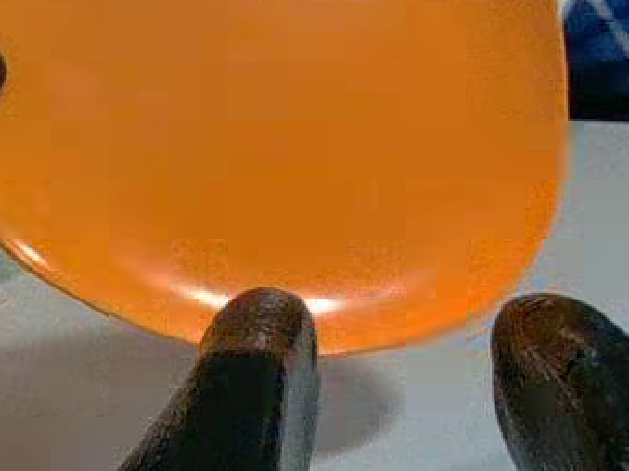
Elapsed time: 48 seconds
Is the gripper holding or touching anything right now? One of its dark fingers appears to be at the rim of a smooth orange object, though it's hard to tell if they are actually touching.
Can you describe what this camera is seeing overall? A smooth, shiny orange object with a rounded edge fills much of the view, above a pale surface. Two dark, worn-looking gripper fingers reach in from the bottom, and there is something dark blue in the upper right corner.
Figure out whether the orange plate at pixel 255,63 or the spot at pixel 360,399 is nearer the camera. The orange plate at pixel 255,63.
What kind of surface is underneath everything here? A plain, pale grey or white surface
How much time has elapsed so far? 48 seconds
